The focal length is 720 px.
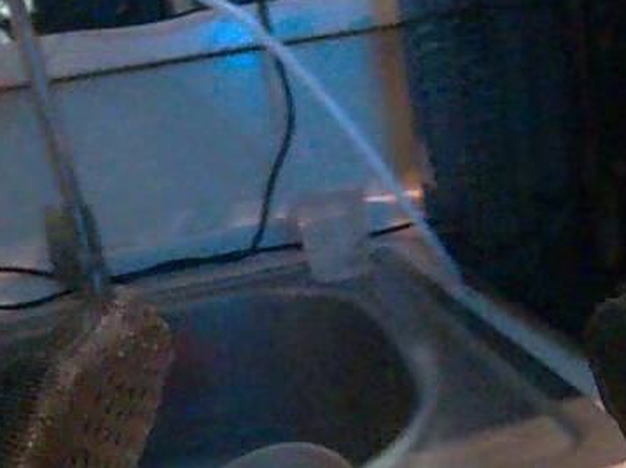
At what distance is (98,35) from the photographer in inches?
24.61

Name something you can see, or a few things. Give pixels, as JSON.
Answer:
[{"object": "clear hose", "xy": [319, 91]}]

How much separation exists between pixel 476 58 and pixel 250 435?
366mm

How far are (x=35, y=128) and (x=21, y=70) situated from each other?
0.169 feet

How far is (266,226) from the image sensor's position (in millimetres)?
696

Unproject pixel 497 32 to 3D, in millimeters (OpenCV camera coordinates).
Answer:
(101, -110, 390)

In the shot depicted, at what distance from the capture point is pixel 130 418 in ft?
0.290

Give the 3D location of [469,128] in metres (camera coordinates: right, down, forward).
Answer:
(0.102, -0.068, 0.459)

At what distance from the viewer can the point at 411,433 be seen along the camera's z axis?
0.318m

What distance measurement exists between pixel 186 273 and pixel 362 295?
21.1 centimetres

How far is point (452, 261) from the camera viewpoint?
545mm

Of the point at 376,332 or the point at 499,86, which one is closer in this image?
the point at 499,86

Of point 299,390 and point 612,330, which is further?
point 299,390

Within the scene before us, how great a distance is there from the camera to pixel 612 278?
32.6 cm

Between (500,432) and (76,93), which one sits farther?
(76,93)

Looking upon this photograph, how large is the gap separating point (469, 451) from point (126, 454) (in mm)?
231

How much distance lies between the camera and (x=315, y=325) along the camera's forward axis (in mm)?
575

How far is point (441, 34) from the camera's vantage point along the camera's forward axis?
1.570 ft
